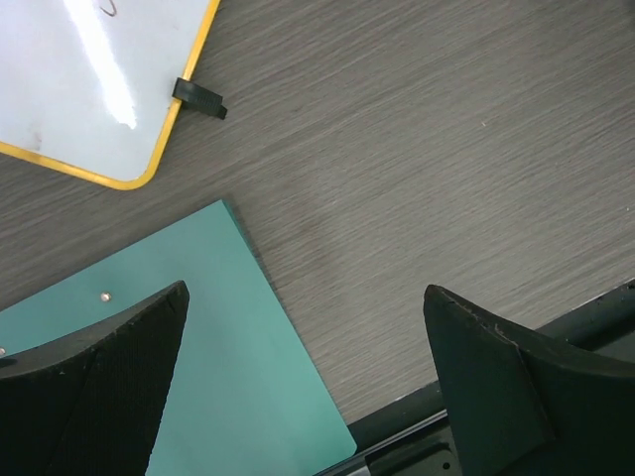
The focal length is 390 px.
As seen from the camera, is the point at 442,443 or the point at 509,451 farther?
the point at 442,443

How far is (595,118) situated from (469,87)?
109 mm

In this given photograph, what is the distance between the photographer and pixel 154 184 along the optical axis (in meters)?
0.30

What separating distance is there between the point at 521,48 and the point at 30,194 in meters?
0.40

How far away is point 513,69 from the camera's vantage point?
0.31 metres

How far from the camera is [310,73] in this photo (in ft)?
0.97

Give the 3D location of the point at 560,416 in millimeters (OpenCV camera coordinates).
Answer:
(43, 31, 68)

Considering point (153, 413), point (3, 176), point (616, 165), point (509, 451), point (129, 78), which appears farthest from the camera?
point (616, 165)

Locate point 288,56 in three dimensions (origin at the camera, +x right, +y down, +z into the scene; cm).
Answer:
(-2.3, -13.9, 29.3)

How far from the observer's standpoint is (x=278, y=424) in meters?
0.32

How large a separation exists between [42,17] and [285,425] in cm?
31.8

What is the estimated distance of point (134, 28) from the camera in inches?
9.33

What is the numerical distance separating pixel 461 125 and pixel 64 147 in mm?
278

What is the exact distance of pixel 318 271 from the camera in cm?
31.0

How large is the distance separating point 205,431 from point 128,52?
28.1 centimetres

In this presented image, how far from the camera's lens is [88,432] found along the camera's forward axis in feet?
0.26

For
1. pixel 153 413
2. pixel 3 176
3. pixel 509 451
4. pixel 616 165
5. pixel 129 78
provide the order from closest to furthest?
pixel 509 451 < pixel 153 413 < pixel 129 78 < pixel 3 176 < pixel 616 165

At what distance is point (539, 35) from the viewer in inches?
11.98

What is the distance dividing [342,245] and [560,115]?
205 millimetres

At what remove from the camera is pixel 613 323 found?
335 mm

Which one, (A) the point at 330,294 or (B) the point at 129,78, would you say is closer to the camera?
(B) the point at 129,78

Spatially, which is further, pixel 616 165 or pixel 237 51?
pixel 616 165

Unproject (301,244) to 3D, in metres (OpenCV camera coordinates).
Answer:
(-0.014, 0.003, 0.307)
